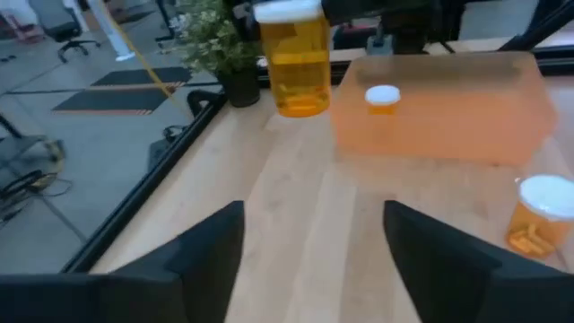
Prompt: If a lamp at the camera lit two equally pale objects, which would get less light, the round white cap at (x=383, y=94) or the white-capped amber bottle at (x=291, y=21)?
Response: the round white cap

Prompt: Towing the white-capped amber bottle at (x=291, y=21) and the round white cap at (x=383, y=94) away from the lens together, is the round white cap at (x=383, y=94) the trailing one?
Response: no

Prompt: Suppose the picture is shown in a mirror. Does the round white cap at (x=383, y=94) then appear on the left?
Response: yes

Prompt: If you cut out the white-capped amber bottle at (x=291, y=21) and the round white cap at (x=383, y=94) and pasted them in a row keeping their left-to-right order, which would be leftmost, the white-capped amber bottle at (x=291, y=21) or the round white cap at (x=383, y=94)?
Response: the white-capped amber bottle

